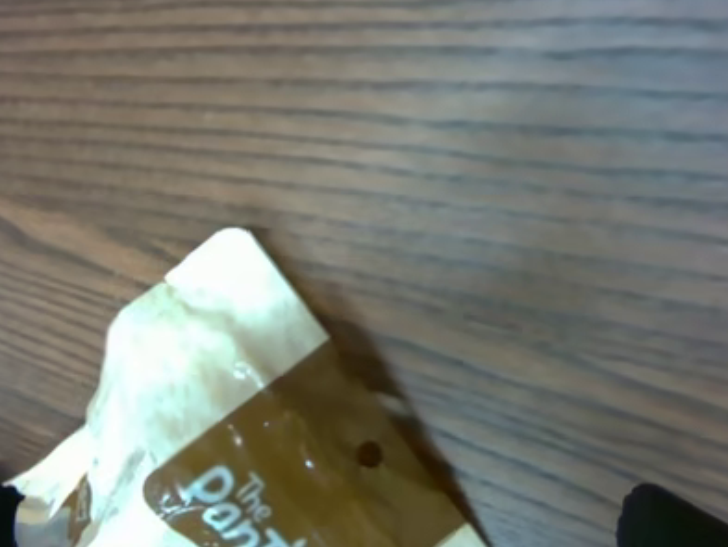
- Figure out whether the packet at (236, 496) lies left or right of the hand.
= left
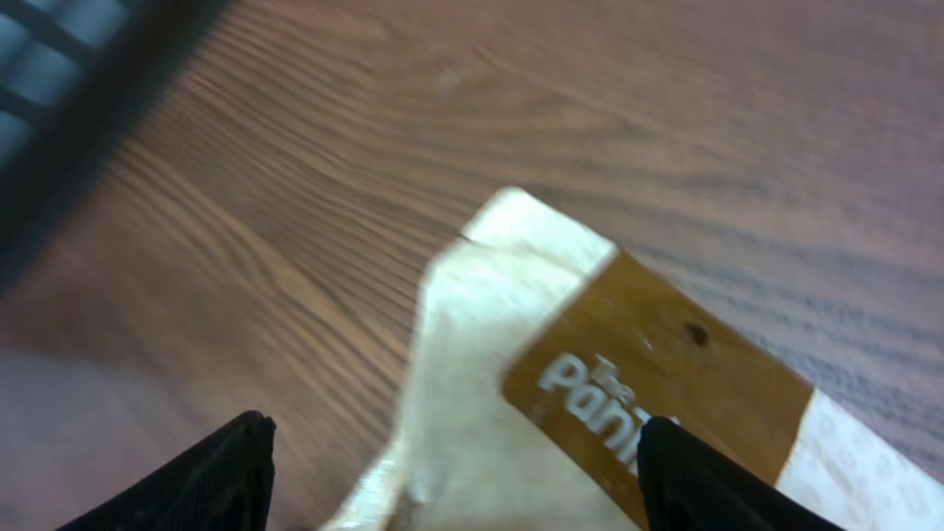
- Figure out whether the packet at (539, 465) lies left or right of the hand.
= right
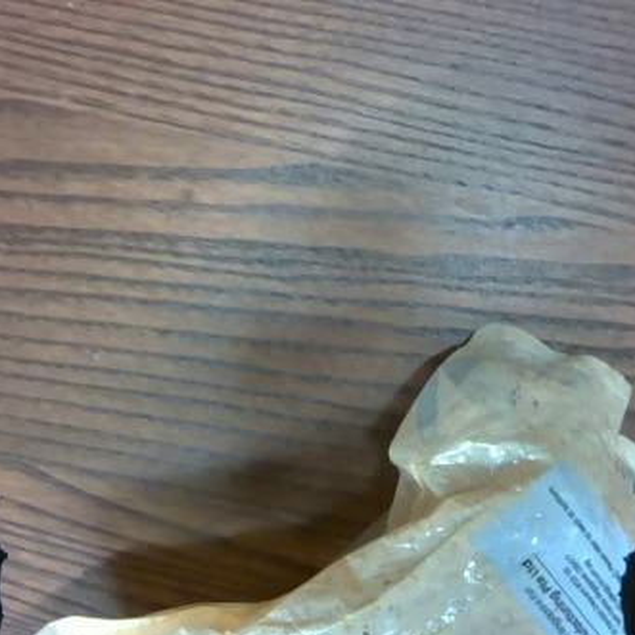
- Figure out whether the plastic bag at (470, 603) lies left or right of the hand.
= right
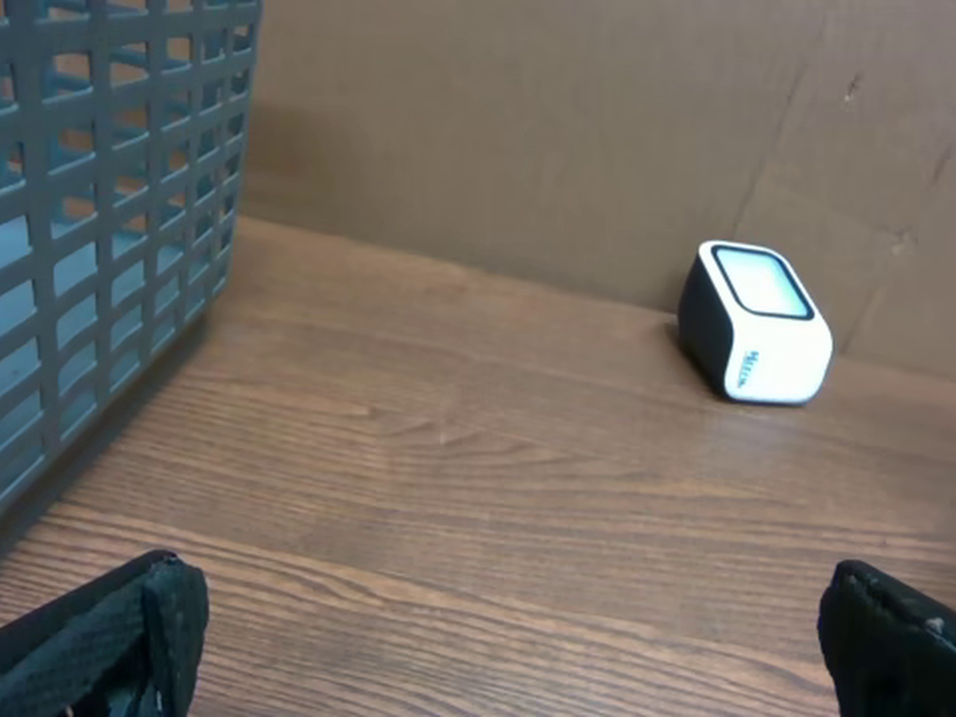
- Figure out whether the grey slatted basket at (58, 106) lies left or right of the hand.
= left
